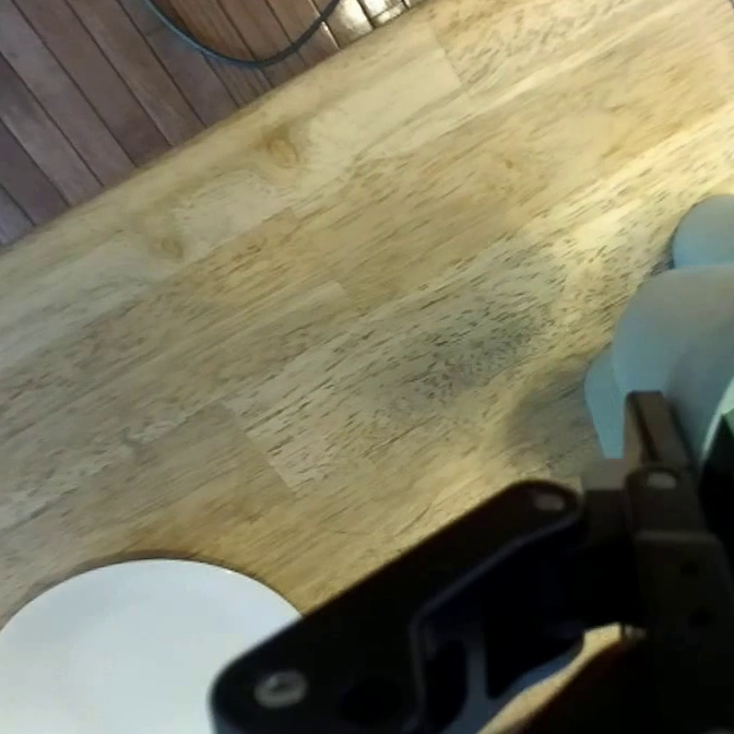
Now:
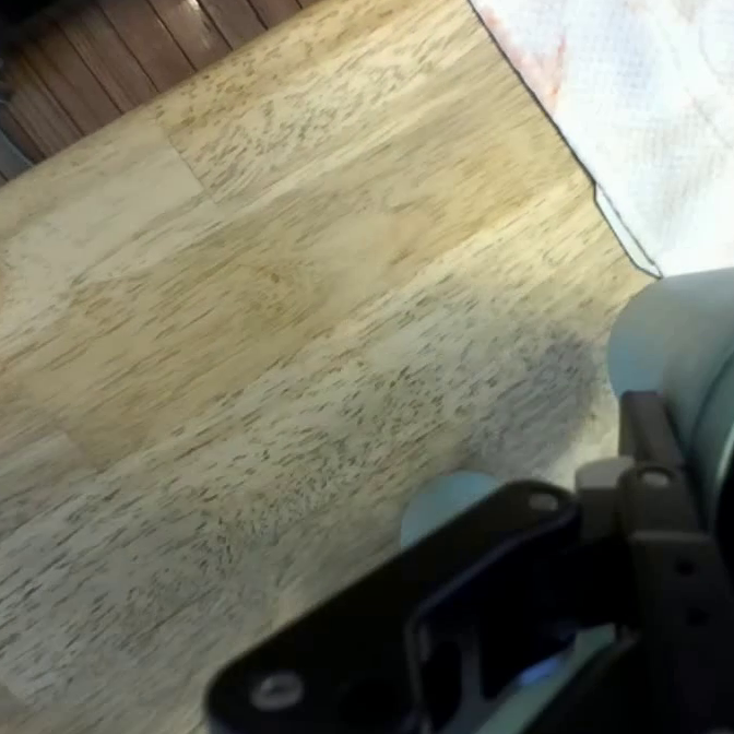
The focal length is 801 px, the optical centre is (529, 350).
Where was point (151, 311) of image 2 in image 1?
[411, 186]
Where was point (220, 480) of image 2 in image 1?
[449, 329]
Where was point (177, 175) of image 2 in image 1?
[442, 71]
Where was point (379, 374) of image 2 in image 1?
[581, 251]
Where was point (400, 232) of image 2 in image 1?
[613, 130]
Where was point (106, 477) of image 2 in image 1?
[366, 320]
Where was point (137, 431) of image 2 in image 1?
[392, 284]
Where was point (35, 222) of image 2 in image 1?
[330, 106]
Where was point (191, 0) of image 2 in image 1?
out of view
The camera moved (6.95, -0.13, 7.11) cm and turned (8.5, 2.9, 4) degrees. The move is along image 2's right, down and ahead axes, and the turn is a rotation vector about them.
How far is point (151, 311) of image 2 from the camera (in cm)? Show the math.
Same point in image 1: (411, 186)
Lens distortion: small
Corrected for the turn = (411, 186) rotated by (-8.5, -2.9, -4) degrees = (365, 316)
Parallax in x = 365 - 151 = 214 px
Pixels from centre = 365 - 529 = -164 px
Depth = (focal length * move right - pixels from centre * move ahead) / parallax = (801 * 6.95 - (-164) * 7.11) / 214 = (5566.95 - (-1166.04)) / 214 = 6732.99 / 214 = 31.5 cm
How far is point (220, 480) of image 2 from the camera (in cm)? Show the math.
Same point in image 1: (449, 329)
Lens distortion: small
Corrected for the turn = (449, 329) rotated by (-8.5, -2.9, -4) degrees = (410, 456)
Parallax in x = 410 - 220 = 190 px
Pixels from centre = 410 - 529 = -119 px
Depth = (focal length * move right - pixels from centre * move ahead) / parallax = (801 * 6.95 - (-119) * 7.11) / 190 = (5566.95 - (-846.09)) / 190 = 6413.04 / 190 = 33.8 cm
